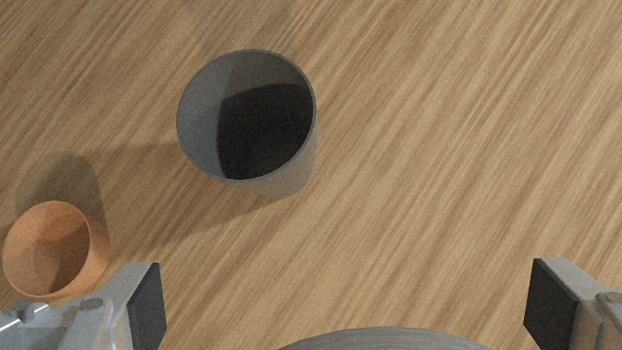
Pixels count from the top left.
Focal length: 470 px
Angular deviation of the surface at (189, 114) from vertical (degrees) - 5 degrees
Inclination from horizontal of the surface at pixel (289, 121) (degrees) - 80 degrees
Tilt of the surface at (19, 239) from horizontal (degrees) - 84 degrees
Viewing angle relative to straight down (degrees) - 18 degrees
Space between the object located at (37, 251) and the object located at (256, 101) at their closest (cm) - 10.8 cm
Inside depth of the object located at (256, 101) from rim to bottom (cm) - 9.4 cm
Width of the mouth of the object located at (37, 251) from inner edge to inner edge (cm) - 6.6 cm
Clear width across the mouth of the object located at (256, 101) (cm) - 7.7 cm
